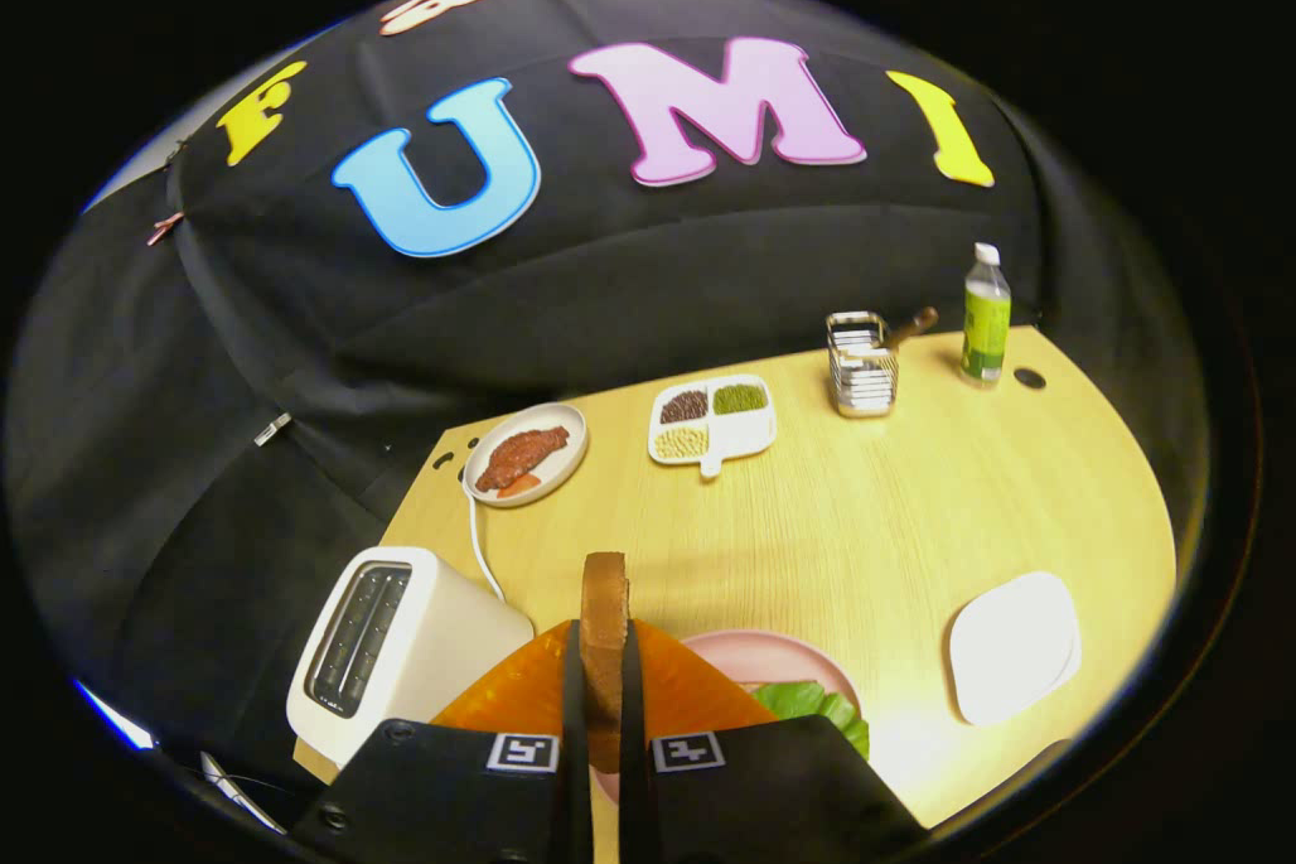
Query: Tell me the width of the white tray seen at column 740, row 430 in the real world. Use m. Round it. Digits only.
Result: 0.16
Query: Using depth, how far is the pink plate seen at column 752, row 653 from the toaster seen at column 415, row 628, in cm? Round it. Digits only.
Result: 24
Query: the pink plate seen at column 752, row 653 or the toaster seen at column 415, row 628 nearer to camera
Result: toaster
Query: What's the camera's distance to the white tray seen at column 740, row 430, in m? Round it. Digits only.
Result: 0.46
